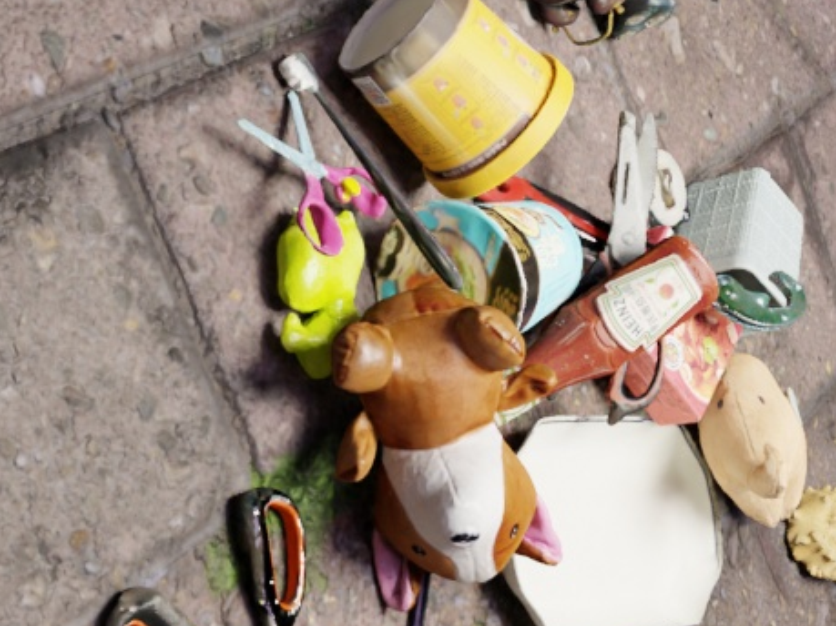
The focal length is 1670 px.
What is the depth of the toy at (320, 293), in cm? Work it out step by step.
Edges: (311, 209), (311, 378)
Real size ≈ 10.3 cm
Apparent size = 378 − 209 = 169 px
Distance = focal length × real size / apparent size = 1670 × 10.3 / 169 = 101.8 cm
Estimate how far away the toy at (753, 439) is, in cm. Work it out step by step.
Edges: (753, 356), (753, 521)
Real size ≈ 12.9 cm
Apparent size = 521 − 356 = 165 px
Distance = focal length × real size / apparent size = 1670 × 12.9 / 165 = 130.6 cm
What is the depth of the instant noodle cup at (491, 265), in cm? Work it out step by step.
Edges: (384, 235), (582, 281)
Real size ≈ 13.4 cm
Apparent size = √((582 − 384)² + (281 − 235)²) = 203 px
Distance = focal length × real size / apparent size = 1670 × 13.4 / 203 = 110.2 cm
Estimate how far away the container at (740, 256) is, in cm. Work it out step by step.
Edges: (749, 168), (749, 330)
Real size ≈ 13.4 cm
Apparent size = 330 − 168 = 162 px
Distance = focal length × real size / apparent size = 1670 × 13.4 / 162 = 138.1 cm
